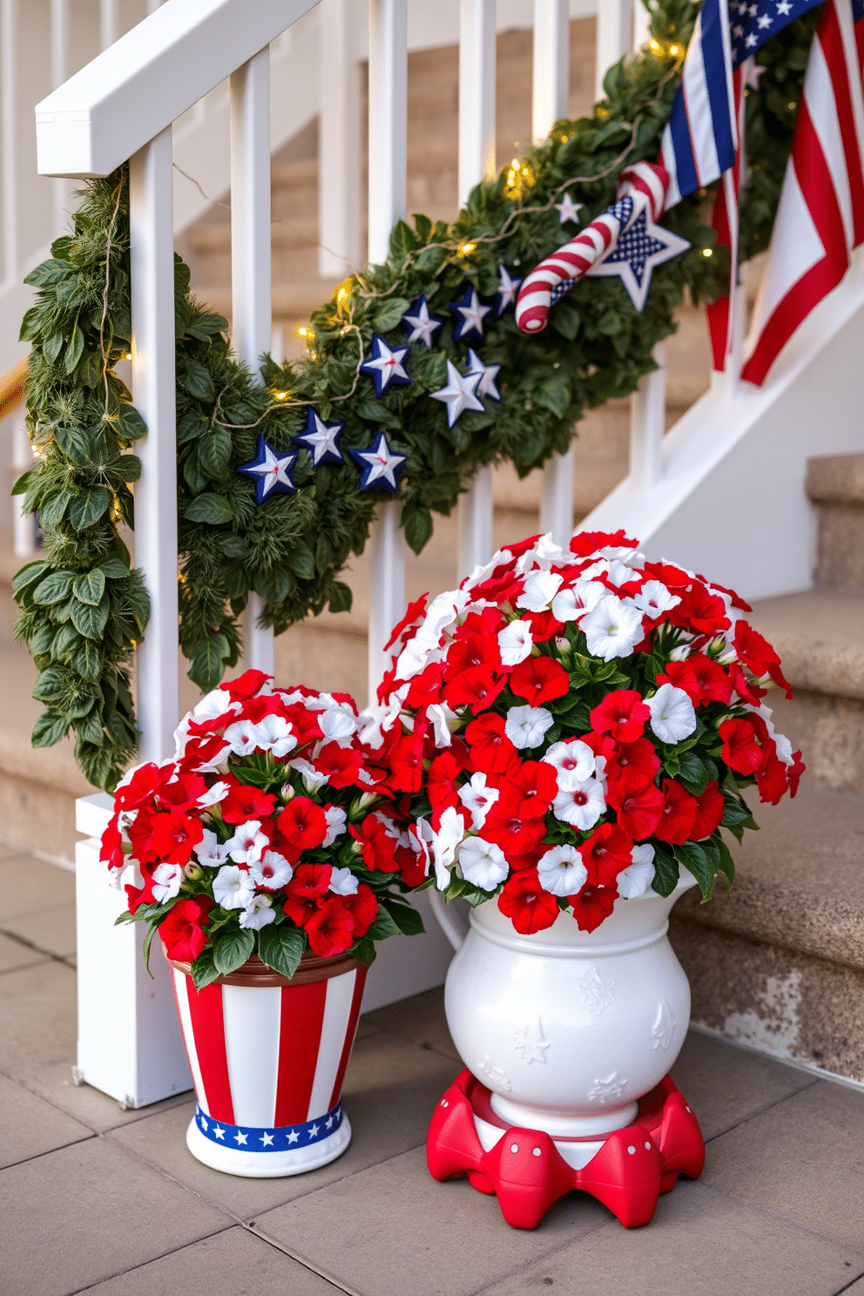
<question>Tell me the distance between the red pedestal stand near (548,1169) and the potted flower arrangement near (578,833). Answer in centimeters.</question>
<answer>roughly 33cm</answer>
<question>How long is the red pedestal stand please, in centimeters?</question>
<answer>roughly 27cm</answer>
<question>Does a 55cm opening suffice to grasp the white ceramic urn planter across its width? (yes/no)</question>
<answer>yes</answer>
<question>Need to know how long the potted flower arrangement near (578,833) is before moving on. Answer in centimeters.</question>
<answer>roughly 66cm</answer>
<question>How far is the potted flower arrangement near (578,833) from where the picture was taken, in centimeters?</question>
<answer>roughly 183cm</answer>
